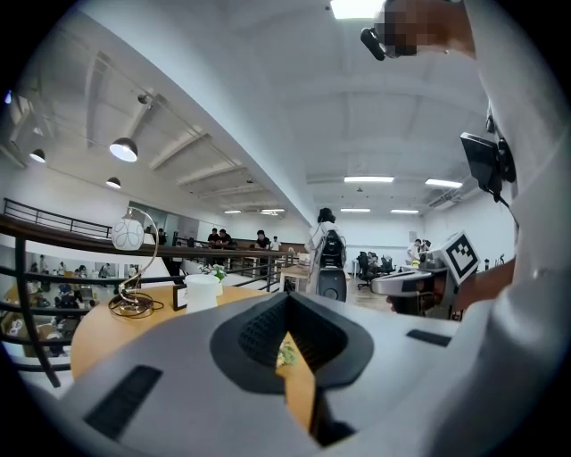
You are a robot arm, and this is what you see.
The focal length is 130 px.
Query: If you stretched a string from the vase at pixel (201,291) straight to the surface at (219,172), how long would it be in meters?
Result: 4.7
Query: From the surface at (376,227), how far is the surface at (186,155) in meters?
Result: 7.6
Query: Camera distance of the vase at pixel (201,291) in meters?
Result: 0.2
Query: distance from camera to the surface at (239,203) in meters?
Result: 6.2
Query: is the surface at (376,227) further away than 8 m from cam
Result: no
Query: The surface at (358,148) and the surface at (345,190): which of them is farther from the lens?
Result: surface at (345,190)
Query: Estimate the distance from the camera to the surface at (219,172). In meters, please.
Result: 4.0
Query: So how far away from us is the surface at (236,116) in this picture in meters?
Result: 1.2
